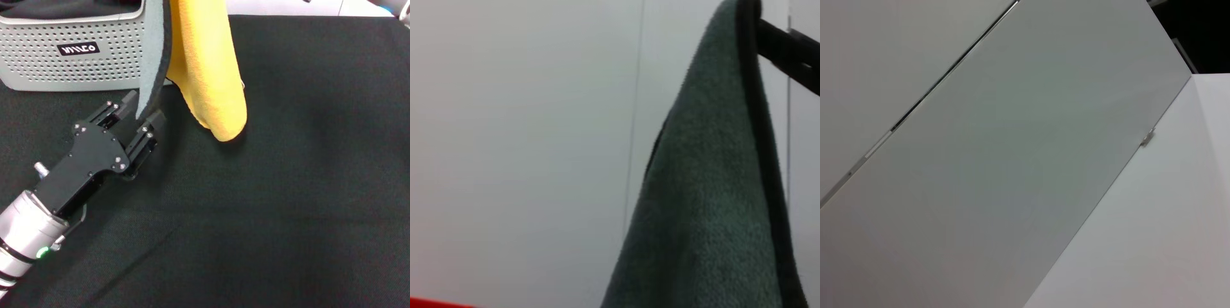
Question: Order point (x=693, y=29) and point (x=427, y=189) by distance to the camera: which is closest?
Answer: point (x=427, y=189)

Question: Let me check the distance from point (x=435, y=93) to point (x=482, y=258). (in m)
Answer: 0.184 meters

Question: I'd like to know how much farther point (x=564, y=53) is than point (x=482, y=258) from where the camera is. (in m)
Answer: 0.114 meters

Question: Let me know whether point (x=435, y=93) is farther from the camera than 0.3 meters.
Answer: yes

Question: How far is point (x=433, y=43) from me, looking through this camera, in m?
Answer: 0.565 meters

